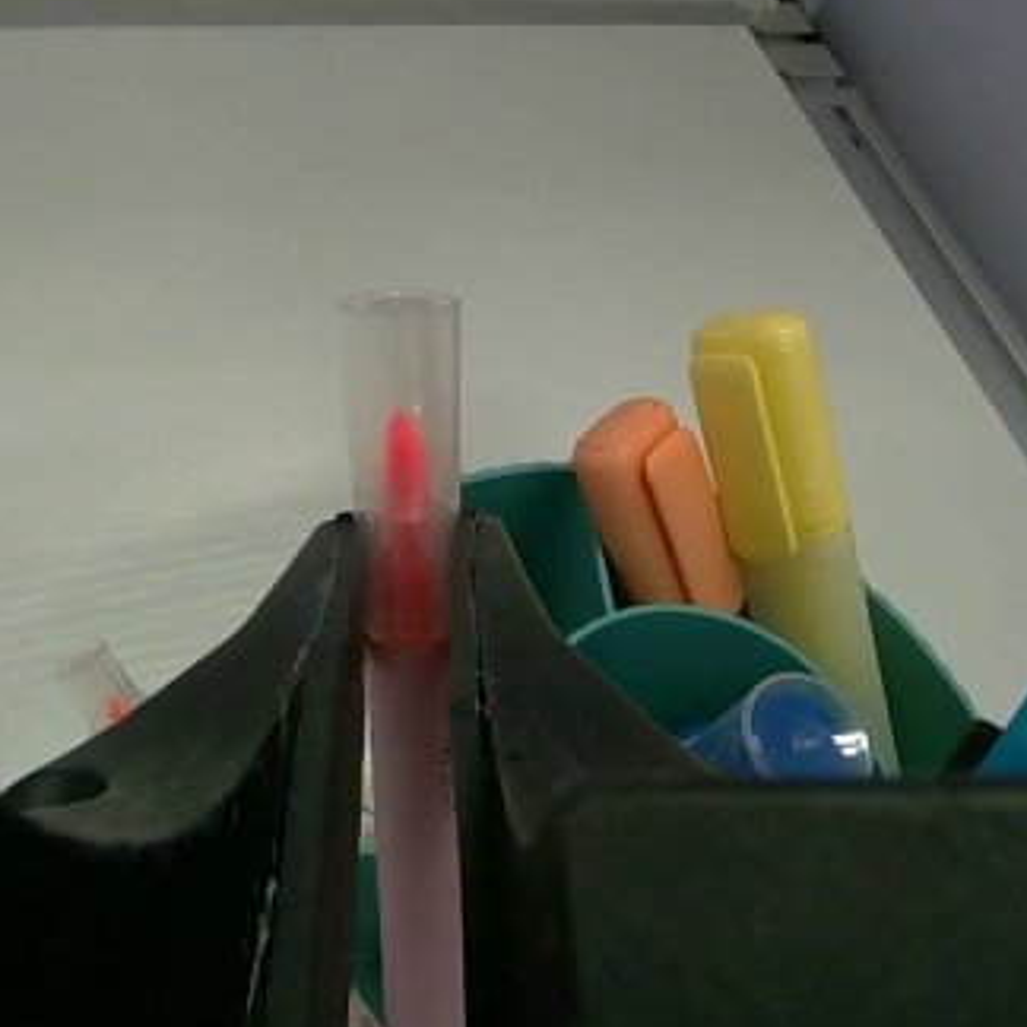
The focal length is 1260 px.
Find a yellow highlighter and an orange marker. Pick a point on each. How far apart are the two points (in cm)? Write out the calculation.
Yellow highlighter: at (755, 378), depth: about 22.4 cm
Orange marker: at (645, 473), depth: about 22.8 cm
Gap in the image plane: about 2.6 cm
Depth gap = 22.8 - 22.4 = 0.4 cm
Straight-line distance = sqrt(gap in the image plane^2 + depth gap^2) = sqrt(2.6^2 + 0.4^2) = 2.6 cm
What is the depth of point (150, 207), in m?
0.391
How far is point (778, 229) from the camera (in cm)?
46.0
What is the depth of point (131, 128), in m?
0.411
